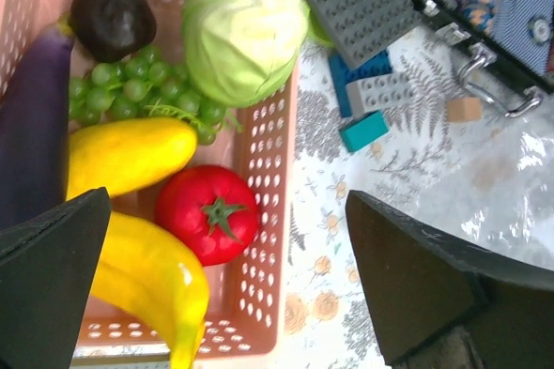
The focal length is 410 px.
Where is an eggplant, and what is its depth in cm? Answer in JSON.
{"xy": [29, 153], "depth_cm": 22.5}
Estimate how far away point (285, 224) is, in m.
0.293
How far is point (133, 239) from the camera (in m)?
0.272
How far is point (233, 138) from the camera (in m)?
0.372
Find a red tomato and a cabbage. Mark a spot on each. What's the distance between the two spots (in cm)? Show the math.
Red tomato: pixel (206, 207), depth ≈ 29.1 cm
Cabbage: pixel (245, 12), depth ≈ 24.7 cm
Difference across the image ≈ 12.8 cm
Depth difference = 29.1 - 24.7 = 4.4 cm
Straight-line distance = √(difference across the image² + depth difference²) = √(12.8² + 4.4²) = 13.5 cm
